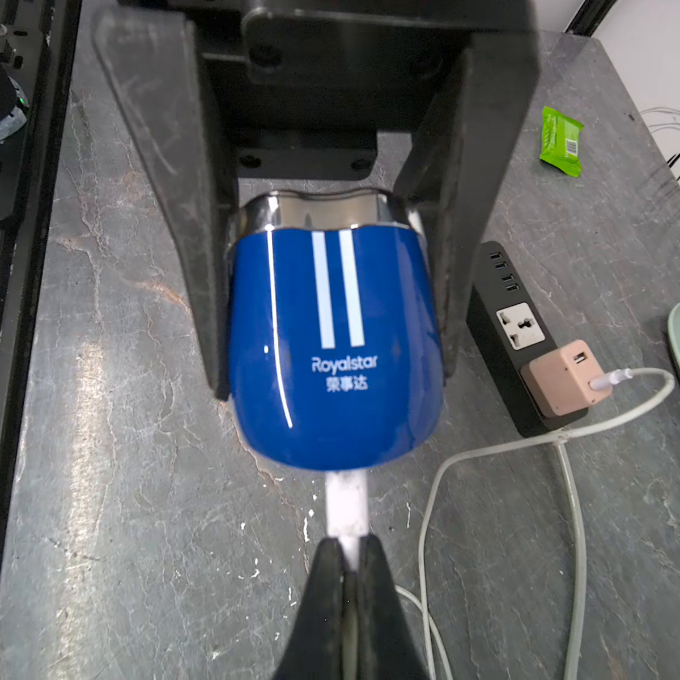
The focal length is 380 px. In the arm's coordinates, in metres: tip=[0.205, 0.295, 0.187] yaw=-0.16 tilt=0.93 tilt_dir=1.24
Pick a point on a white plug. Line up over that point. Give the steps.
White plug: at (347, 501)
Where the gripper would land: (291, 540)
Gap right in the image: about -0.004 m
Gap up in the image: about 0.012 m
Image right, in the arm's axes = (cos(yaw), sin(yaw)) = (cos(-0.16), sin(-0.16)) = (0.987, -0.159)
Image up, in the arm's axes = (-sin(yaw), cos(yaw)) = (0.159, 0.987)
Move = gap right * image right + gap up * image up = -0.004 * (0.987, -0.159) + 0.012 * (0.159, 0.987) = (-0.002, 0.012) m
Goal = tip + move = (0.205, 0.295) + (-0.002, 0.012) = (0.203, 0.307) m
Distance to move = sqrt((-0.002)^2 + 0.012^2) = 0.012 m
Lined up before the move (within 0.02 m)? 0.012 < 0.02, so yes
